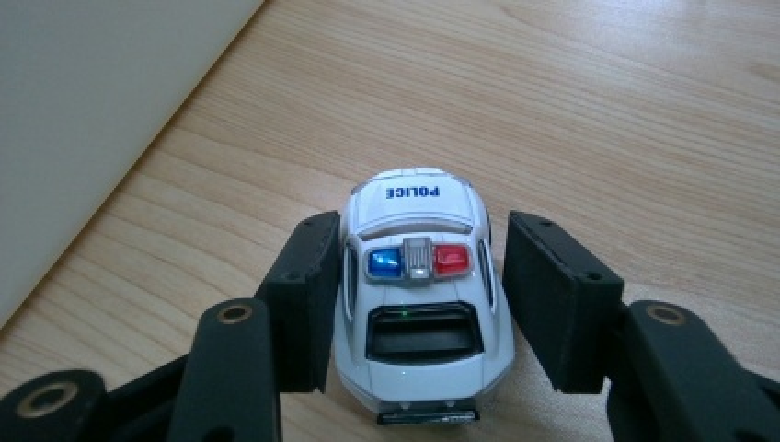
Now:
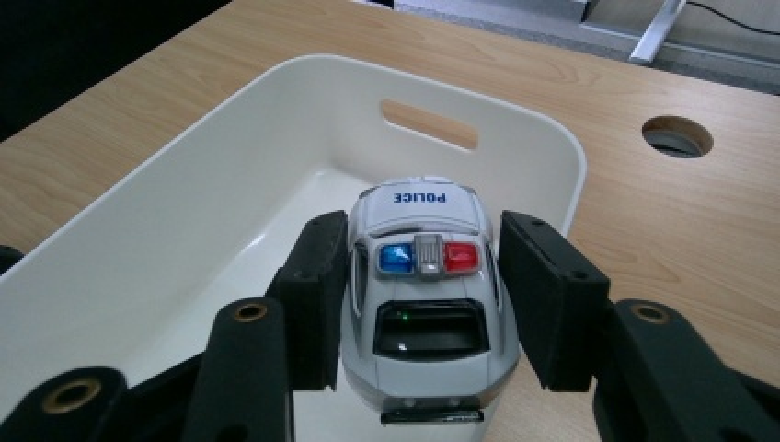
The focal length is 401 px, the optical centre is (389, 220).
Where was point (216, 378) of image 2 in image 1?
on the gripper
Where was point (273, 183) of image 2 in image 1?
out of view
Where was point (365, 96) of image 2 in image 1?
out of view
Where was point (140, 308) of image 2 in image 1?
out of view
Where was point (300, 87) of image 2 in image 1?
out of view
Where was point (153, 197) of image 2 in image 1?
out of view
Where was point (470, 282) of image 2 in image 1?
moved
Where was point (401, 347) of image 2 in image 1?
moved
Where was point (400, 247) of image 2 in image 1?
moved
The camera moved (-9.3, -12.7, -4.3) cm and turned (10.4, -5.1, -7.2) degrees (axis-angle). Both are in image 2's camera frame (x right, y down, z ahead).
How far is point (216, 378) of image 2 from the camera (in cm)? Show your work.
In image 1: it moves with the camera, so can't triangulate
Estimated depth: about 5.3 cm
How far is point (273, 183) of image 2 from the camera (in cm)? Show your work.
In image 1: out of view, so can't triangulate
Estimated depth: about 29.1 cm
